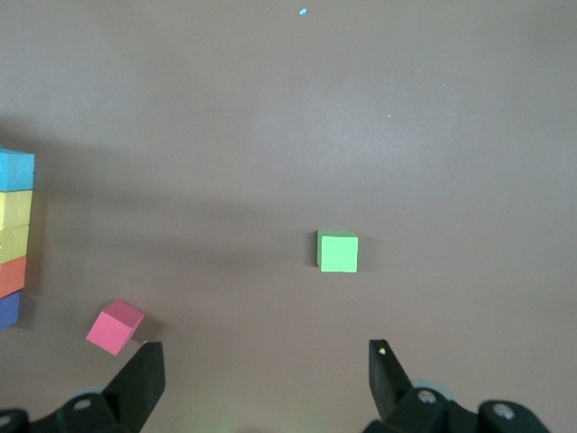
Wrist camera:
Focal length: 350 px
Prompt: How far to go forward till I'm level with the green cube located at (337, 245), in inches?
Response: Around 15.8 in to go.

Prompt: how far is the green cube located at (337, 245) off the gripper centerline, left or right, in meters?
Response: Something like 0.091 m right.

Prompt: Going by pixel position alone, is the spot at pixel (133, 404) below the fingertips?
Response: Yes.

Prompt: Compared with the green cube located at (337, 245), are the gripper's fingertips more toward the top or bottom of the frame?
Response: The gripper's fingertips are closer to the bottom edge than the green cube located at (337, 245).

